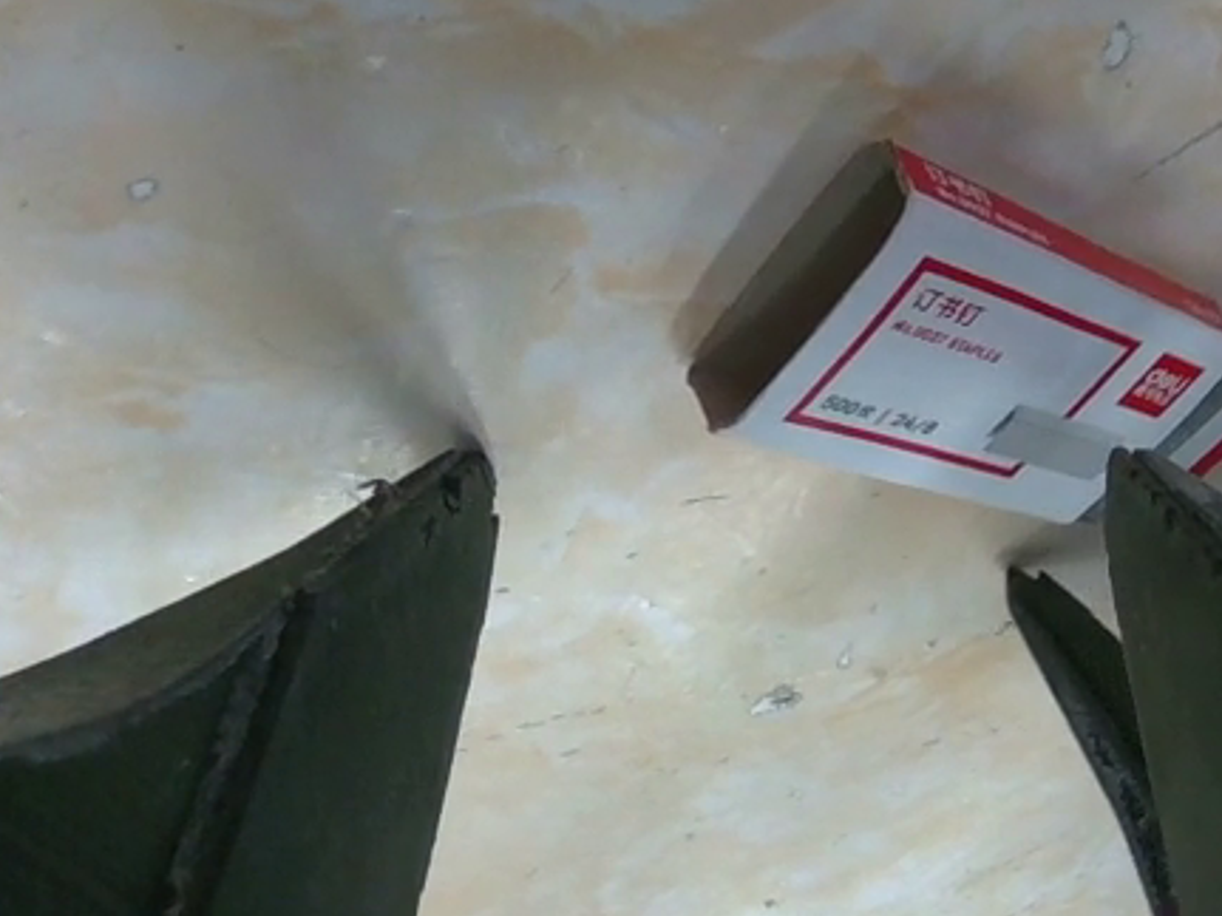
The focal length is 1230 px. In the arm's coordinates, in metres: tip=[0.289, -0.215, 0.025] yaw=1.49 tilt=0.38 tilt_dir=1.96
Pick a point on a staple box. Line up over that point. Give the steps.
Staple box: at (962, 358)
Going straight down, the gripper lands at: (787, 460)
Error right in the image ≈ 0.022 m
Error up in the image ≈ 0.012 m
Image right, in the arm's axes = (cos(yaw), sin(yaw)) = (cos(1.49), sin(1.49)) = (0.081, 0.997)
Image up, in the arm's axes = (-sin(yaw), cos(yaw)) = (-0.997, 0.081)
Move = error right * image right + error up * image up = 0.022 * (0.081, 0.997) + 0.012 * (-0.997, 0.081) = (-0.010, 0.023) m
Target = tip + move = (0.289, -0.215) + (-0.010, 0.023) = (0.279, -0.192) m
Length of the move = sqrt((-0.010)^2 + 0.023^2) = 0.025 m
Lined up before the move (within 0.02 m)? 0.025 >= 0.02, so no
